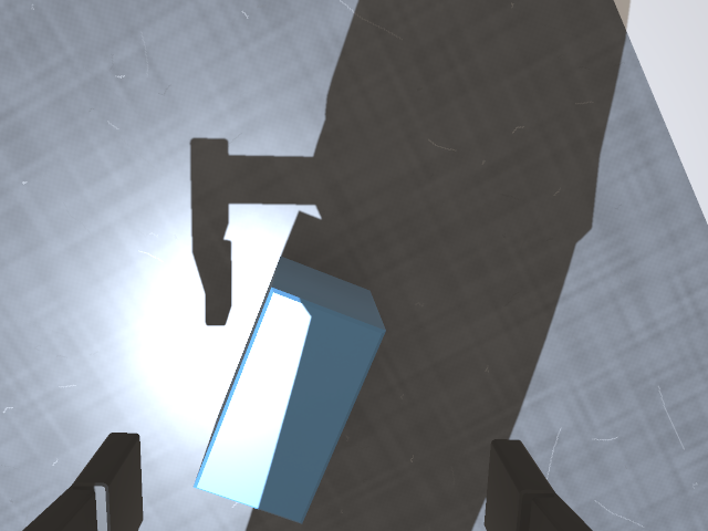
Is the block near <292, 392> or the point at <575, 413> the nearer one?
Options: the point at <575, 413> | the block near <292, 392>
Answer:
the block near <292, 392>
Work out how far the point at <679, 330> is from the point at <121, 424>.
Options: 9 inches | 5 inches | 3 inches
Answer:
9 inches
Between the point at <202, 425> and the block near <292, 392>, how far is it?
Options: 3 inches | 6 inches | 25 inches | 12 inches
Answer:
3 inches
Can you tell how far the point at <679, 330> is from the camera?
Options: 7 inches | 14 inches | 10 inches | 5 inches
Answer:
10 inches
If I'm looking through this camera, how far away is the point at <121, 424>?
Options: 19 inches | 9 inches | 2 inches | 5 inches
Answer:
9 inches
